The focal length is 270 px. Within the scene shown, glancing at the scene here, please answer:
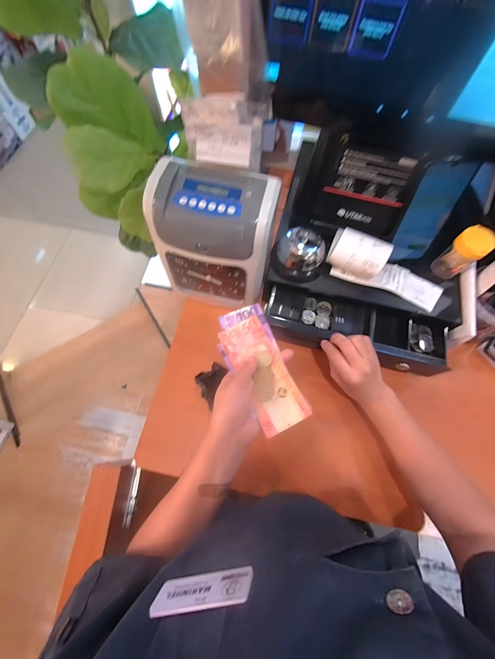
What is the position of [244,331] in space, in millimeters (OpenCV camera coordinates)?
(-5, 3, 390)

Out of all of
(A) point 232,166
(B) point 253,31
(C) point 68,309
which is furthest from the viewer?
(C) point 68,309

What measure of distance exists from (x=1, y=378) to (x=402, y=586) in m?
1.762

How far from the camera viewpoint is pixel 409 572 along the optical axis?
0.203 metres

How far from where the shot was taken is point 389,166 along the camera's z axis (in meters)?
0.373

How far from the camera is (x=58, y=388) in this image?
131.5 centimetres

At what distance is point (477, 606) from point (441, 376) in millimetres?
316

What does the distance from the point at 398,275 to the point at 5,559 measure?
169.9 centimetres

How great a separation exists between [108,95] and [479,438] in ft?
2.671

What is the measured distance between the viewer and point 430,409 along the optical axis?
0.483m

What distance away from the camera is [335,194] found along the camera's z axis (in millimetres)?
419

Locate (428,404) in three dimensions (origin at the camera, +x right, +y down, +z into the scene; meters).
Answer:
(0.327, 0.135, 0.484)

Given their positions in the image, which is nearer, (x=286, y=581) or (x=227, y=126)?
(x=286, y=581)

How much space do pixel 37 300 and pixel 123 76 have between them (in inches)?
60.13

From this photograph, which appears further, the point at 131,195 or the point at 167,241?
the point at 131,195

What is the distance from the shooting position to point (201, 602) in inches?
7.38

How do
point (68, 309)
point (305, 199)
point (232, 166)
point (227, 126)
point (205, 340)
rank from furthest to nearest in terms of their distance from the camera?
point (68, 309) → point (205, 340) → point (305, 199) → point (232, 166) → point (227, 126)

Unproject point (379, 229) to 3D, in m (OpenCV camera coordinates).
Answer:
(0.214, -0.162, 0.436)

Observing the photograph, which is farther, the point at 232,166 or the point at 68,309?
the point at 68,309

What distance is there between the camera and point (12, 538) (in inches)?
42.76

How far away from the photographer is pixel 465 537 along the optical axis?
0.313 metres

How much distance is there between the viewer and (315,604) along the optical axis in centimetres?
18.1

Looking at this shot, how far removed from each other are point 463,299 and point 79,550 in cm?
70.6
